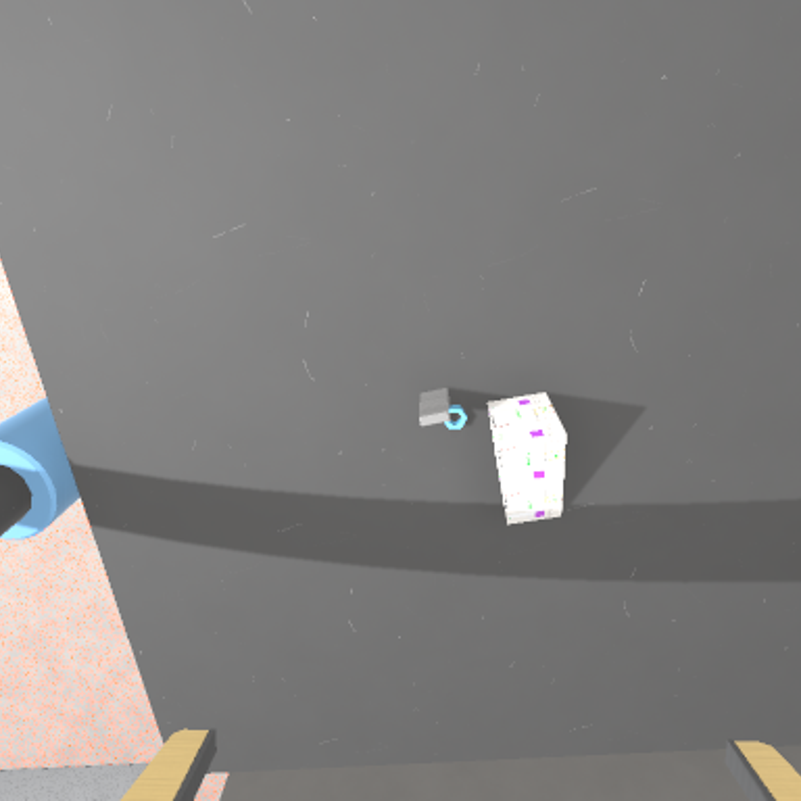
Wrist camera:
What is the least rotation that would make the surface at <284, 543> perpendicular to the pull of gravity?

~0°

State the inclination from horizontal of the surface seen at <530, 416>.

~90°

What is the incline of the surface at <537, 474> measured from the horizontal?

~35°

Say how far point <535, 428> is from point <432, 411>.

~7 centimetres

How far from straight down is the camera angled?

~21°

